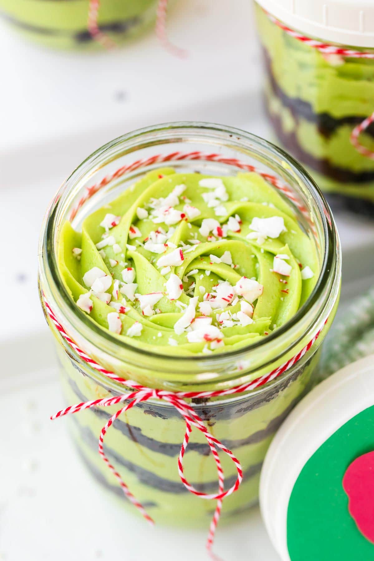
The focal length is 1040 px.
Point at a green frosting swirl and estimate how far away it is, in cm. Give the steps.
Position in the image: (190, 262)
Edges: (60, 269), (315, 257)
Span in the image = sqrt((315 - 60)**2 + (269 - 257)**2) = 255 px
True span ~ 7.2 cm
Distance = focal length * true span / span in the image = 1040 * 7.2 / 255 = 29.4 cm
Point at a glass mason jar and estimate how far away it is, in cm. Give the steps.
Position in the image: (159, 420)
Edges: (179, 521), (193, 123)
Span in the image = sqrt((193 - 179)**2 + (521 - 123)**2) = 398 px
True span ~ 11.0 cm
Distance = focal length * true span / span in the image = 1040 * 11.0 / 398 = 28.7 cm
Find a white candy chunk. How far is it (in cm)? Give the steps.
Position in the image: (268, 226)
Edges: (249, 224), (285, 227)
Span in the image = sqrt((285 - 249)**2 + (227 - 224)**2) = 36 px
True span ~ 1.0 cm
Distance = focal length * true span / span in the image = 1040 * 1.0 / 36 = 28.9 cm
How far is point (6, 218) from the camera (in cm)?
39.0
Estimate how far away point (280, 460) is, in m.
0.292
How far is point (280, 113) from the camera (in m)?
0.360
